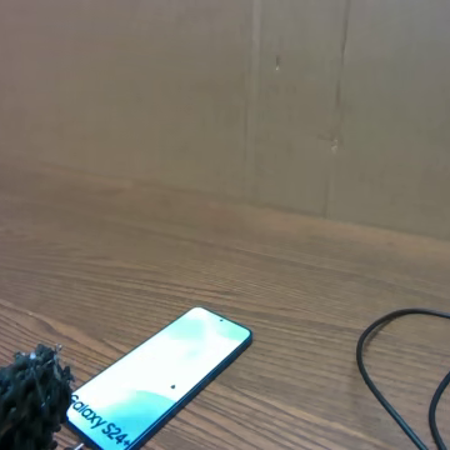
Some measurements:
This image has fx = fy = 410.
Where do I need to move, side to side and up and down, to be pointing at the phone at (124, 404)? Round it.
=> 11 centimeters to the left / 18 centimeters down
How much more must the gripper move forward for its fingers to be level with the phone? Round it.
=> 15 centimeters
